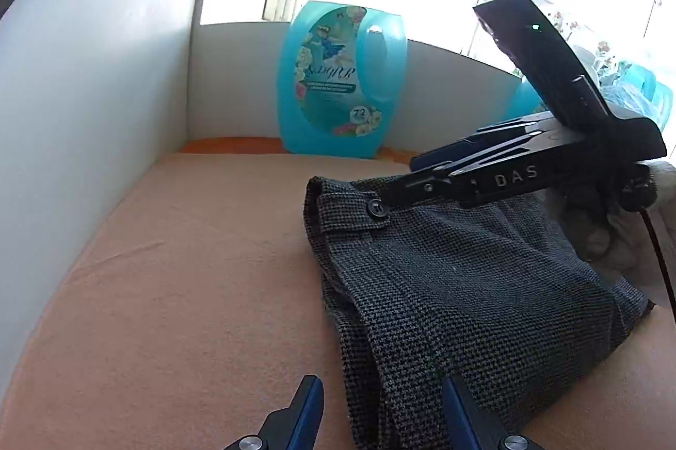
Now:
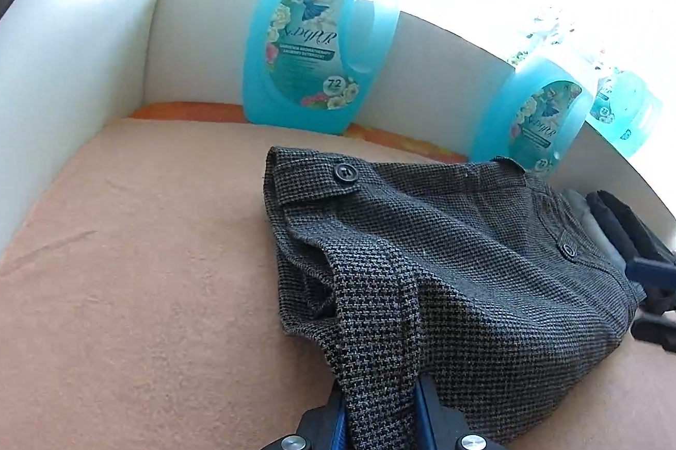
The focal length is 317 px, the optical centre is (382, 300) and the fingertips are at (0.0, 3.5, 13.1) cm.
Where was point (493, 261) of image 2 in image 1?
[518, 266]
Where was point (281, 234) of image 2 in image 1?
[323, 259]
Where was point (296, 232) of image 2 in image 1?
[337, 259]
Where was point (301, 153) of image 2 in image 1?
[338, 186]
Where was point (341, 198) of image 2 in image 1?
[375, 230]
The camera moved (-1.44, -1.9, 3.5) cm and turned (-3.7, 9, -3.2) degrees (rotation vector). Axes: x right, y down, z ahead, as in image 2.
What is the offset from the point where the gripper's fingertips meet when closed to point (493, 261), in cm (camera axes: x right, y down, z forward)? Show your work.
In image 1: (518, 266)
Lens distortion: too large to triangulate
Depth ≈ 21.1 cm
Right of the camera ≈ 7.8 cm
Down from the camera ≈ -2.7 cm
Offset = (right, down, depth) - fingertips = (7.8, -2.7, 21.1) - (0.0, 3.5, 13.1) = (7.8, -6.2, 8.0) cm
Would closing now pinch that exact spot? no
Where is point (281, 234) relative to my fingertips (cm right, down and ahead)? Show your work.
In image 1: (323, 259)
Lens distortion: too large to triangulate
Depth ≈ 17.6 cm
Right of the camera ≈ -5.9 cm
Down from the camera ≈ -3.9 cm
Offset = (right, down, depth) - fingertips = (-5.9, -3.9, 17.6) - (0.0, 3.5, 13.1) = (-5.9, -7.4, 4.5) cm
Would closing now pinch that exact spot? no
